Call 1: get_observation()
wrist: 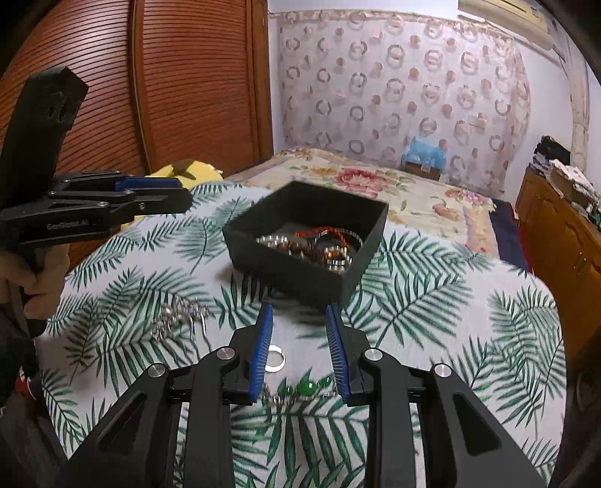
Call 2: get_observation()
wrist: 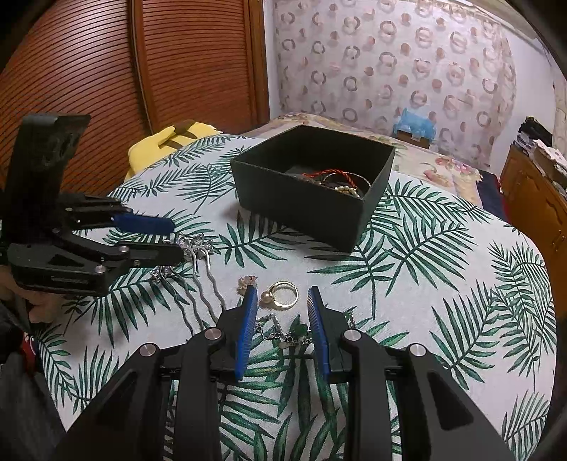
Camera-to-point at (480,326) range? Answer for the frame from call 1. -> 16.9 cm.
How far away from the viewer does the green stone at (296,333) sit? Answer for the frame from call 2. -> The camera is 13.3 cm from the green stone at (296,333).
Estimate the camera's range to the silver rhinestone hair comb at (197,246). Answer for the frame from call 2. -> It's about 19.2 cm away.
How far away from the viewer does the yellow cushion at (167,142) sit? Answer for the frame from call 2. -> Estimated at 60.4 cm.
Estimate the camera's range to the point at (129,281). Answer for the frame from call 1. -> About 23.6 cm.
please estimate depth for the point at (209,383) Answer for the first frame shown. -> Maybe 6.1 cm.
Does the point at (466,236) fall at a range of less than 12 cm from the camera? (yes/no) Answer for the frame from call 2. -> no
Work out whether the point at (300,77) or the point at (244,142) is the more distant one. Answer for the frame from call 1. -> The point at (300,77), I'd say.
